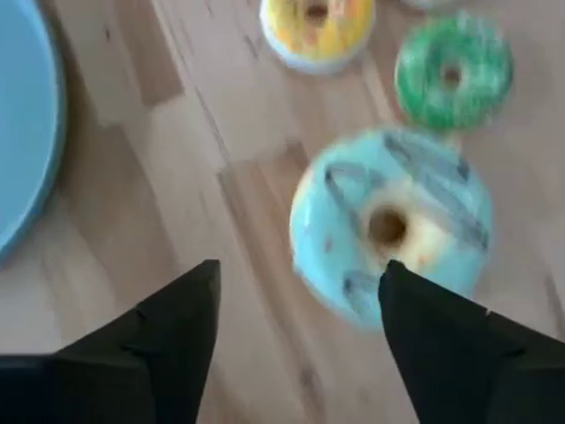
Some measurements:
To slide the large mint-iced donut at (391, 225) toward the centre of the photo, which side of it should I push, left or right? Right
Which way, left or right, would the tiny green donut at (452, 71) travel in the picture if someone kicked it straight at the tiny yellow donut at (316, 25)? Left
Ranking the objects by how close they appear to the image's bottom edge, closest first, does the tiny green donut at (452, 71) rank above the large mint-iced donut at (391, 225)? No
